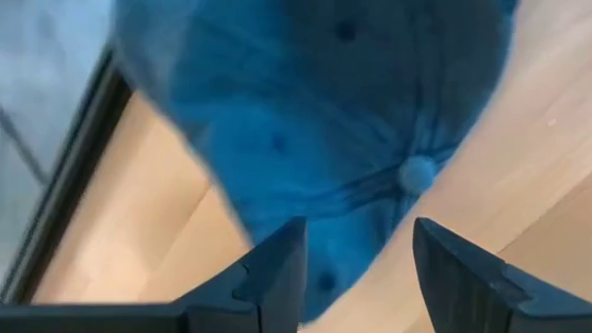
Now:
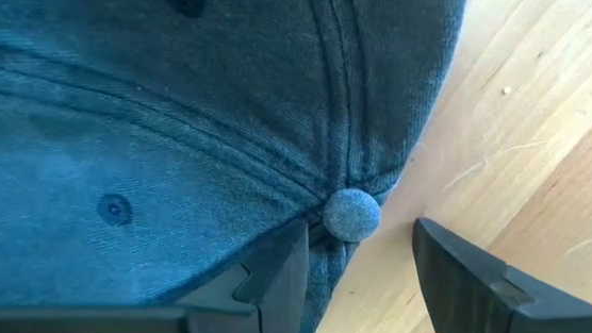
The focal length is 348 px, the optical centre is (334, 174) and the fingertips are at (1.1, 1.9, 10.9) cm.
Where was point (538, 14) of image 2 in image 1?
[577, 77]
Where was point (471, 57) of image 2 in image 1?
[527, 98]
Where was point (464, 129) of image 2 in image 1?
[514, 147]
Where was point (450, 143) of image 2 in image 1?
[502, 155]
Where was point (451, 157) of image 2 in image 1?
[500, 164]
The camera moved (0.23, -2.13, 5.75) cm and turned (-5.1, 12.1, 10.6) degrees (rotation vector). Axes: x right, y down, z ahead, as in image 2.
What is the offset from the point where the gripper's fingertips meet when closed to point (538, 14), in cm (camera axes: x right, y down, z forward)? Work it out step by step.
In image 1: (577, 77)
Lens distortion: small
Corrected for the turn = (577, 77) rotated by (5.1, -12.1, -10.6) degrees = (465, 21)
Shift in x = 465 - 538 = -73 px
Pixels from centre = 465 - 334 = 131 px
Depth = (focal length · move right - pixels from centre · move ahead) / shift = (348 · 0.23 - 131 · 5.75) / (-73) = (80.04 - 753.25) / (-73) = -673.21 / (-73) = 9.2 cm
Right of the camera = (x - centre x) · depth / focal length = (538 - 334) · 9.2 / 348 = 5.4 cm
Down from the camera = (y - centre y) · depth / focal length = (14 - 174) · 9.2 / 348 = -4.2 cm
From the fingertips = (right, down, depth) - fingertips = (5.4, -4.2, 9.2) - (1.1, 1.9, 10.9) = (4.3, -6.1, -1.7) cm
Between the fingers? no
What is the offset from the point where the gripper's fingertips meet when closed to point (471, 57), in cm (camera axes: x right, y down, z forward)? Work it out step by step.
In image 1: (527, 98)
Lens distortion: small
Corrected for the turn = (527, 98) rotated by (5.1, -12.1, -10.6) degrees = (425, 47)
Shift in x = 425 - 471 = -46 px
Pixels from centre = 425 - 334 = 91 px
Depth = (focal length · move right - pixels from centre · move ahead) / shift = (348 · 0.23 - 91 · 5.75) / (-46) = (80.04 - 523.25) / (-46) = -443.21 / (-46) = 9.6 cm
Right of the camera = (x - centre x) · depth / focal length = (471 - 334) · 9.6 / 348 = 3.8 cm
Down from the camera = (y - centre y) · depth / focal length = (57 - 174) · 9.6 / 348 = -3.2 cm
From the fingertips = (right, down, depth) - fingertips = (3.8, -3.2, 9.6) - (1.1, 1.9, 10.9) = (2.7, -5.1, -1.3) cm
Between the fingers? no
